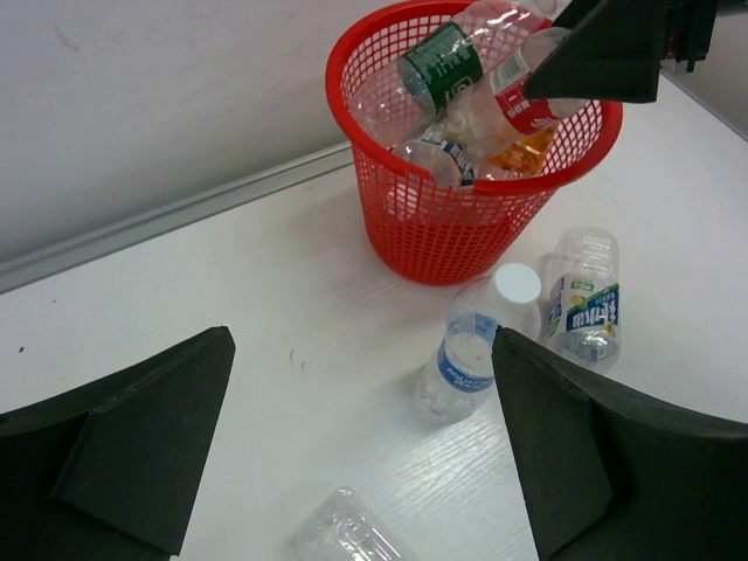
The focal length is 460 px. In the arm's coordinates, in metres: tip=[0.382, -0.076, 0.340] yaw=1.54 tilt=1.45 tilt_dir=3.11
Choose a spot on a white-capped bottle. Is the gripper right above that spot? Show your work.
White-capped bottle: pixel (489, 116)
Where the gripper would land: (366, 495)
Gap right in the picture ≈ 0.093 m
Gap up in the picture ≈ 0.224 m
Picture right, in the arm's axes = (cos(yaw), sin(yaw)) = (cos(1.54), sin(1.54)) = (0.031, 1.000)
Picture up, in the arm's axes = (-sin(yaw), cos(yaw)) = (-1.000, 0.031)
Move = gap right × picture right + gap up × picture up = 0.093 × (0.031, 1.000) + 0.224 × (-1.000, 0.031) = (-0.221, 0.100) m
Goal = tip + move = (0.382, -0.076) + (-0.221, 0.100) = (0.161, 0.024) m
Length of the move = √((-0.221)² + 0.100²) = 0.243 m
Lined up (within 0.02 m)? 0.243 ≥ 0.02, so no
